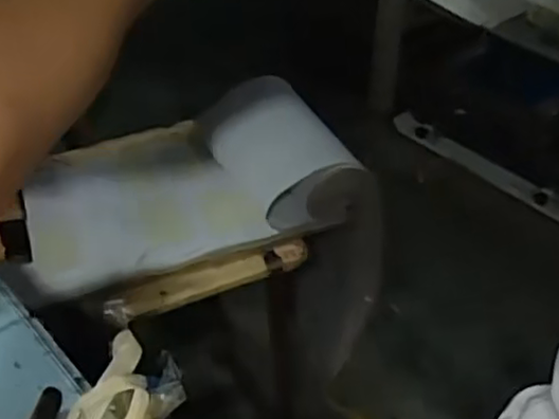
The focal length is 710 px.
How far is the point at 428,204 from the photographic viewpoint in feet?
6.183

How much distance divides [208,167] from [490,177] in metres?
1.195

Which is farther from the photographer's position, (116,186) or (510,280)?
(510,280)

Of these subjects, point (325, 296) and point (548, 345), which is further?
point (548, 345)

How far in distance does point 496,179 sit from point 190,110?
45.32 inches

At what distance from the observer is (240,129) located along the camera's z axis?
0.999 meters

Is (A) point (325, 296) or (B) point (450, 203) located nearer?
(A) point (325, 296)

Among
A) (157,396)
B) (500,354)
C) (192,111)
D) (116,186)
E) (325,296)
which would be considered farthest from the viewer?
(192,111)

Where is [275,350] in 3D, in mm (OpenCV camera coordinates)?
(-7, 276, 1385)

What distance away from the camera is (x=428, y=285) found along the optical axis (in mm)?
1705

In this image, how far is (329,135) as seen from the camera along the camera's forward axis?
0.924 m

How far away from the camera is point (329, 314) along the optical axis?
1.359m

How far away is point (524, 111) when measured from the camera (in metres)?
1.943

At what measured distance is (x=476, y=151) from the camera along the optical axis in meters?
1.991

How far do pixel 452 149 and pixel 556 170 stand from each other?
30.3 cm

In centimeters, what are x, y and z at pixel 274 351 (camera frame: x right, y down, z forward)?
(-0.9, 27.9, 138.7)

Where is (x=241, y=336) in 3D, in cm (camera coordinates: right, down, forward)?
(-7.3, 25.0, 138.7)

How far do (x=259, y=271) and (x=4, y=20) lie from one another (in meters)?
0.622

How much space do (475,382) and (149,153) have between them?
87.3 centimetres

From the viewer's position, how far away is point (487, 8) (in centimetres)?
31.3

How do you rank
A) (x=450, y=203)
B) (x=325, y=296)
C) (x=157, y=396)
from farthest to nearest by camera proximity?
(x=450, y=203), (x=325, y=296), (x=157, y=396)

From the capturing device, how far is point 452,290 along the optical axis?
1.693 metres

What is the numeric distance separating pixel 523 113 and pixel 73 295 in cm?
149.0
